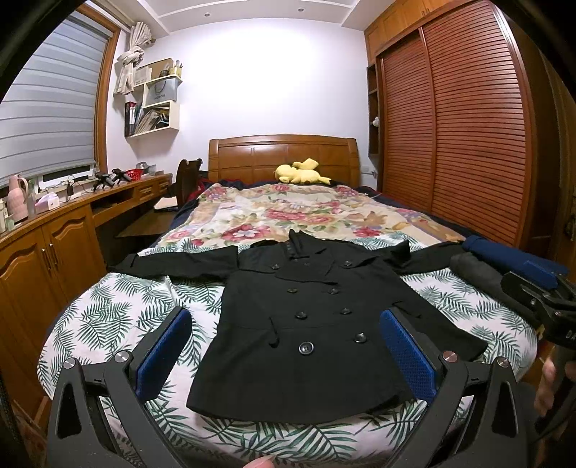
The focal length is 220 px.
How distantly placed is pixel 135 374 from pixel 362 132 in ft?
7.28

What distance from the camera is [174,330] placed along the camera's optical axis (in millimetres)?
86

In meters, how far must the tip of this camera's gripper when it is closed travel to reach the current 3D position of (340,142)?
2.06

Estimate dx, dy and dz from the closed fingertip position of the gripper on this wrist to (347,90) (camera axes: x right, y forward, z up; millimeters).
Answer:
(583, 1555, 1435)

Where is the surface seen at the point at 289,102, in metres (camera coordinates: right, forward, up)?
(0.040, 1.736, 1.235)

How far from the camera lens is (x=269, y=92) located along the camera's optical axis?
5.529ft

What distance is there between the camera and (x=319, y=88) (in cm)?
169.1

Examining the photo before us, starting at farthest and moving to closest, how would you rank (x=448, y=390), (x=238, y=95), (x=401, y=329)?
(x=238, y=95), (x=401, y=329), (x=448, y=390)

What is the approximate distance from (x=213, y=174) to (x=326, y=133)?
107.9cm

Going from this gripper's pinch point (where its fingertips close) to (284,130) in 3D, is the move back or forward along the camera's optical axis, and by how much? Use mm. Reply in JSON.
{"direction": "forward", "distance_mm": 1696}

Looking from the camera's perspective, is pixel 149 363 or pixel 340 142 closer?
pixel 149 363

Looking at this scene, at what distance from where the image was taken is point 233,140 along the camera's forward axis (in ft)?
5.96

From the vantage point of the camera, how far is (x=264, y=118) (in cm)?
177.8

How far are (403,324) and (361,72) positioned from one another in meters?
2.33

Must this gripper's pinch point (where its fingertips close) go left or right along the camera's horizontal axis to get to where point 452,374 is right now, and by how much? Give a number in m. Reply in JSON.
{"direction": "right", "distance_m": 0.058}

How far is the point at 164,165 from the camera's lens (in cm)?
176.9

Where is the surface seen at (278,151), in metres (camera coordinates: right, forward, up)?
(-0.051, 1.861, 0.792)

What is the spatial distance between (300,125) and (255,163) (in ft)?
1.75

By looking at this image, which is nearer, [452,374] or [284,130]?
[452,374]

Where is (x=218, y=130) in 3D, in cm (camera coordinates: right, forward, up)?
(-58.2, 176.6, 98.1)

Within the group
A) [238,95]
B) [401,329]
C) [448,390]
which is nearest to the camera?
[448,390]

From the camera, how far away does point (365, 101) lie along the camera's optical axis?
172.2 cm

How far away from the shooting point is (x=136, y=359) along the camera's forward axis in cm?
6.0

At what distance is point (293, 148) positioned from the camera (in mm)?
1867

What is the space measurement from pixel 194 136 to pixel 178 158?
25.0 centimetres

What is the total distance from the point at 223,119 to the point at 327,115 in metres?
0.92
